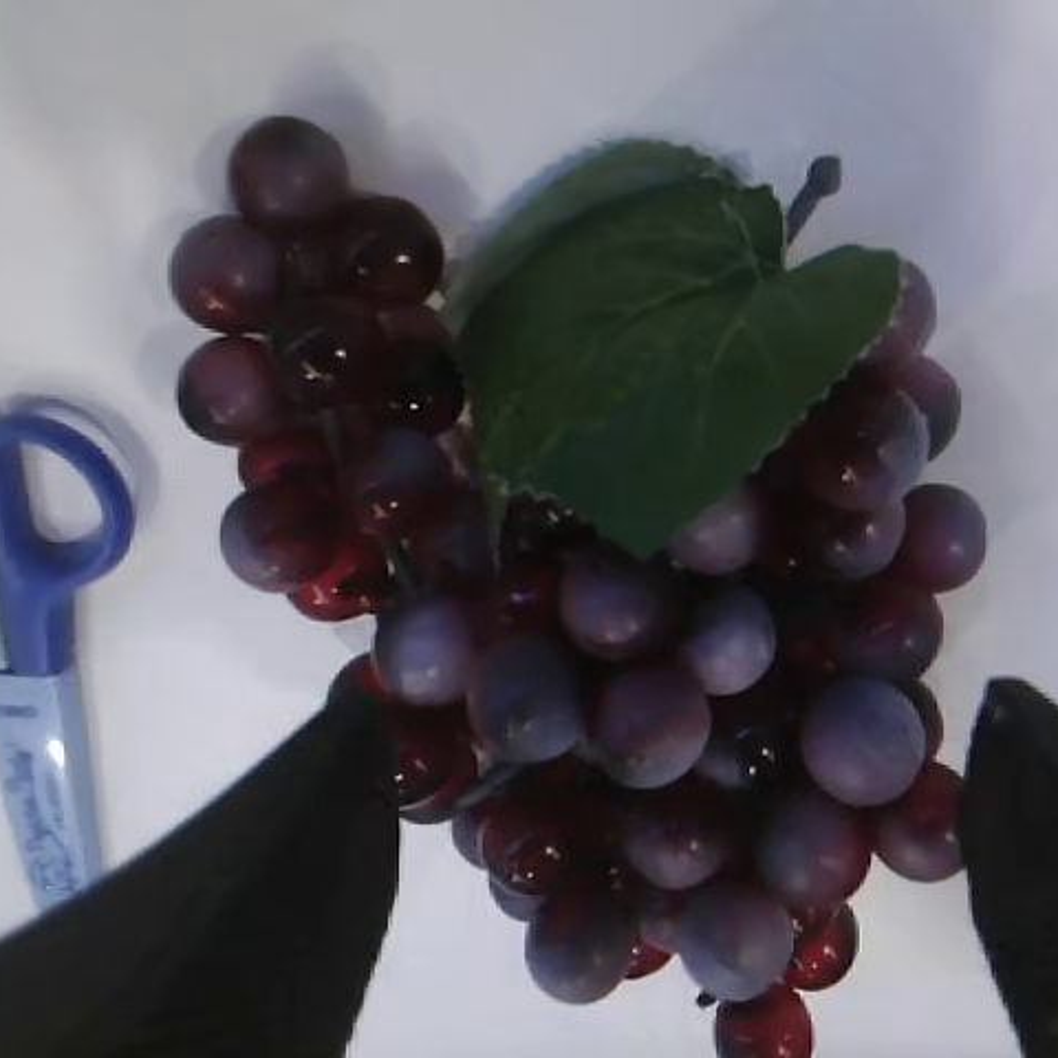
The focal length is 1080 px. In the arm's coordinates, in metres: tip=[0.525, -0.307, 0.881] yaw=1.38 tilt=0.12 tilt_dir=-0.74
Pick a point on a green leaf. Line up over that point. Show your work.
Green leaf: at (649, 353)
Spot straight below the gripper: (686, 529)
Offset right in the image ≈ -0.005 m
Offset up in the image ≈ 0.027 m
Image right, in the arm's axes = (cos(yaw), sin(yaw)) = (cos(1.38), sin(1.38)) = (0.190, 0.982)
Image up, in the arm's axes = (-sin(yaw), cos(yaw)) = (-0.982, 0.190)
Move = offset right × image right + offset up × image up = -0.005 × (0.190, 0.982) + 0.027 × (-0.982, 0.190) = (-0.027, 0.000) m
Goal = tip + move = (0.525, -0.307) + (-0.027, 0.000) = (0.498, -0.307) m
Length of the move = √((-0.027)² + 0.000²) = 0.027 m
Lined up before the move (within 0.02 m)? 0.027 ≥ 0.02, so no
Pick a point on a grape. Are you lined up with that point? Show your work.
Grape: at (860, 737)
Spot straight below the gripper: (686, 529)
Offset right in the image ≈ 0.026 m
Offset up in the image ≈ -0.030 m
Image right, in the arm's axes = (cos(yaw), sin(yaw)) = (cos(1.38), sin(1.38)) = (0.190, 0.982)
Image up, in the arm's axes = (-sin(yaw), cos(yaw)) = (-0.982, 0.190)
Move = offset right × image right + offset up × image up = 0.026 × (0.190, 0.982) + (-0.030) × (-0.982, 0.190) = (0.034, 0.020) m
Goal = tip + move = (0.525, -0.307) + (0.034, 0.020) = (0.559, -0.287) m
Length of the move = √(0.034² + 0.020²) = 0.039 m
Lined up (within 0.02 m)? 0.039 ≥ 0.02, so no
